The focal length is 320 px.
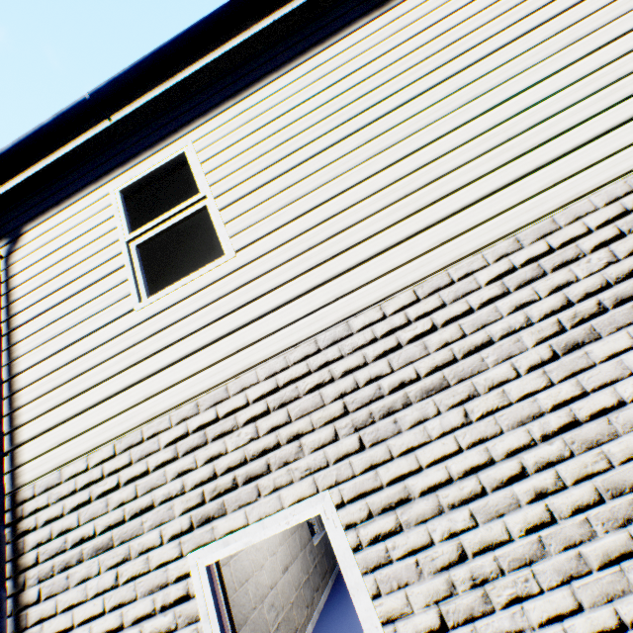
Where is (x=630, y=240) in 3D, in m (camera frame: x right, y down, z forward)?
(1.95, -0.47, 1.96)

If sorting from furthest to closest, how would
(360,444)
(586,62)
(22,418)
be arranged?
(22,418) → (586,62) → (360,444)

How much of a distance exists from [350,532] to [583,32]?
405 cm

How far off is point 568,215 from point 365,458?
2078 millimetres

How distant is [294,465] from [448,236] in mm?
1905

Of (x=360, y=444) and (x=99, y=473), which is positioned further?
(x=99, y=473)

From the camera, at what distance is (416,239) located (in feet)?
7.64

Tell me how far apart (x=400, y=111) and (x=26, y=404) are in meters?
4.17

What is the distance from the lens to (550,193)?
7.15 ft

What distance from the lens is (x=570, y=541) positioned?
1.62m

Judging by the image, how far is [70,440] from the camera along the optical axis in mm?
2578

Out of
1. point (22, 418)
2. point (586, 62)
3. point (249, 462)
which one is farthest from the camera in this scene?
point (22, 418)

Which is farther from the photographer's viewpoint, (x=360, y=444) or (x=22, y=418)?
(x=22, y=418)

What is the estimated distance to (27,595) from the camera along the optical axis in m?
2.27

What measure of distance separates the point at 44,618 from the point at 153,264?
4.56m

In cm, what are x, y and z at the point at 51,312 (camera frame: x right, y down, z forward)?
(-258, -4, 308)

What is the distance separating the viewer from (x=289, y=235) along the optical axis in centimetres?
263

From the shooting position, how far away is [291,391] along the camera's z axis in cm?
223

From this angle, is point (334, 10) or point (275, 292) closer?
point (275, 292)

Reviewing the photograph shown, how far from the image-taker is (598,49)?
7.92 ft

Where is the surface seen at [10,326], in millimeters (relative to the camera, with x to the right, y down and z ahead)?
(-3068, 104, 3172)

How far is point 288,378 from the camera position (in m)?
2.26

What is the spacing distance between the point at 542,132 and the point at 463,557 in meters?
2.86
